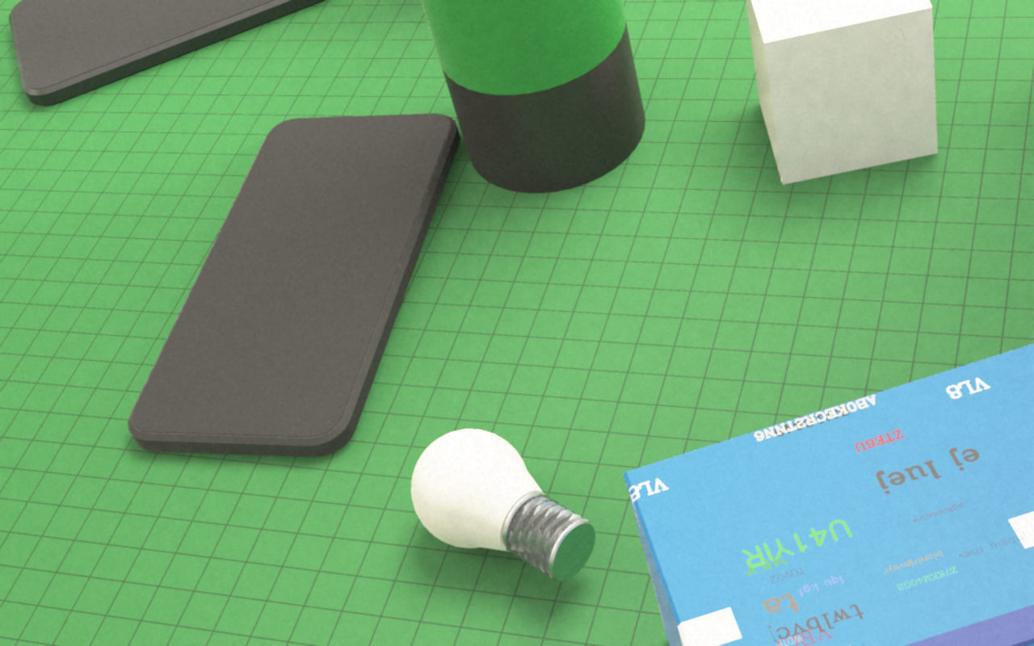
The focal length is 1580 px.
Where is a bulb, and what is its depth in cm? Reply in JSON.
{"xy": [496, 504], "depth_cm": 39.0}
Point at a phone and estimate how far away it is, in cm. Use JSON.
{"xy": [299, 290], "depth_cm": 48.6}
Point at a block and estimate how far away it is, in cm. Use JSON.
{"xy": [844, 82], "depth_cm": 45.9}
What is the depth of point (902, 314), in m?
0.437
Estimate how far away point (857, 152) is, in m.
0.477
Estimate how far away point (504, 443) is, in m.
0.403
